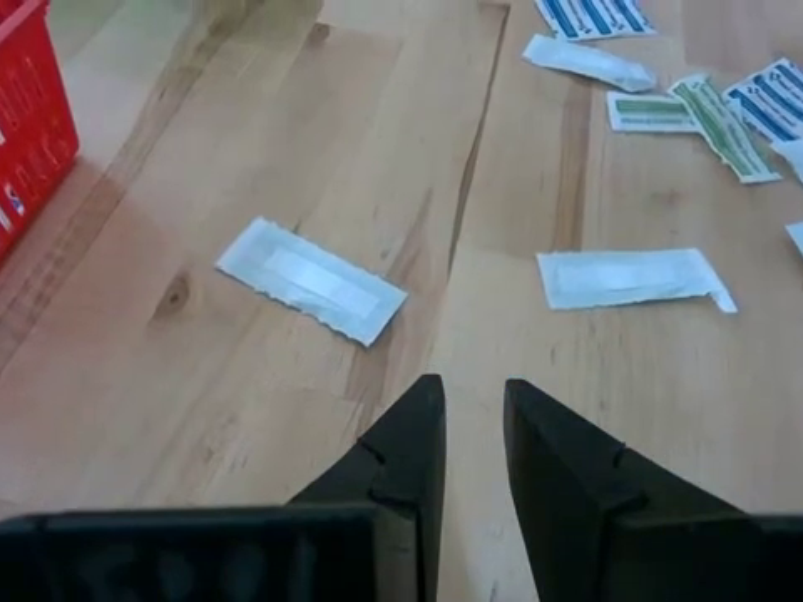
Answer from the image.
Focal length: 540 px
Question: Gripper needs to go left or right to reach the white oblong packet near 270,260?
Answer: I'm going with left.

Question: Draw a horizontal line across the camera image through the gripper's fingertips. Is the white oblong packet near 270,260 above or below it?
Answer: In the camera image, the white oblong packet near 270,260 is above the gripper's fingertips.

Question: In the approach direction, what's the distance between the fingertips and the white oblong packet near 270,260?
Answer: The white oblong packet near 270,260: 7.8 centimetres.

